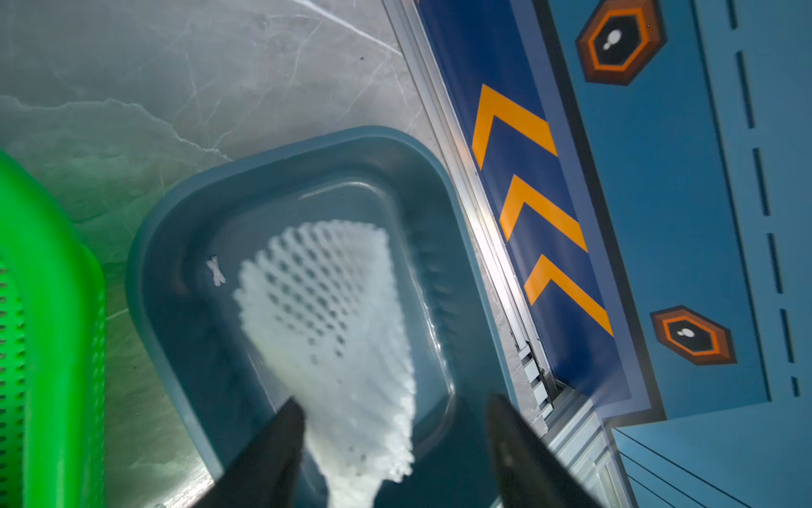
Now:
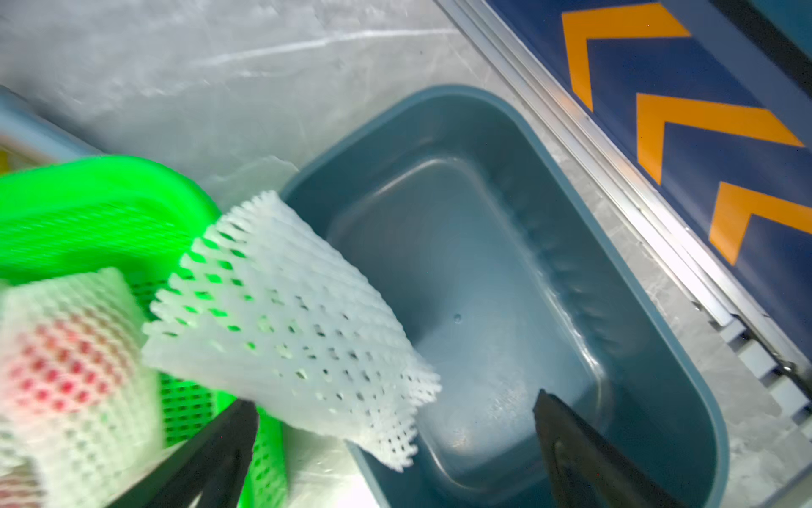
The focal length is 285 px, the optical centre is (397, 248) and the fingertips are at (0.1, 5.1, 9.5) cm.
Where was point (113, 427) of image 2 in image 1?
out of view
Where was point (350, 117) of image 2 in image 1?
[266, 96]
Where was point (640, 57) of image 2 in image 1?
[524, 151]
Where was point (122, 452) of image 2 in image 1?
out of view
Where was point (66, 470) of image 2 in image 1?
out of view
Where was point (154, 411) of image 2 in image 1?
out of view
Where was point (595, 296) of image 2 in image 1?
[457, 315]
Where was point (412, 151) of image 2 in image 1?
[340, 169]
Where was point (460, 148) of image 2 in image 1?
[385, 180]
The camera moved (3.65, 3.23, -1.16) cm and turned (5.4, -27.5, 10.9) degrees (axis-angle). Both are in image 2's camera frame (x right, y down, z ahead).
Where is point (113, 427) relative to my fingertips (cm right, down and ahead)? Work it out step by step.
In image 1: out of view, so can't triangulate
Depth by eye ≈ 17.8 cm
Right of the camera ≈ -17.8 cm
Down from the camera ≈ 10.5 cm
From the fingertips = (right, down, depth) − fingertips = (-17.8, 10.5, 17.8) − (0.1, 5.1, 9.5) = (-17.9, 5.4, 8.3) cm
Between the fingers? no
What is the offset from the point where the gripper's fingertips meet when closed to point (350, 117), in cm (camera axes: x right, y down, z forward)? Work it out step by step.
In image 1: (266, 96)
Lens distortion: small
With the camera's turn undone = (266, 96) rotated by (-5.4, 27.5, -10.9) degrees = (393, 154)
Disparity in x = 393 − 350 = 43 px
Pixels from centre = 393 − 397 = -4 px
Depth = (focal length × move right − pixels from centre × move ahead) / disparity = (285 × 3.65 − (-4) × (-1.16)) / 43 = (1040.25 − 4.64) / 43 = 1035.61 / 43 = 24.1 cm
Right of the camera ≈ -4.0 cm
Down from the camera ≈ -10.3 cm
From the fingertips = (right, down, depth) − fingertips = (-4.0, -10.3, 24.1) − (0.1, 5.1, 9.5) = (-4.1, -15.4, 14.6) cm
Between the fingers? no
